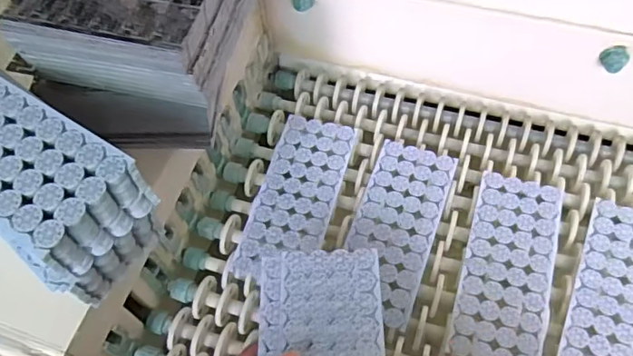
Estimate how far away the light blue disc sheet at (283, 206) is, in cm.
60.0
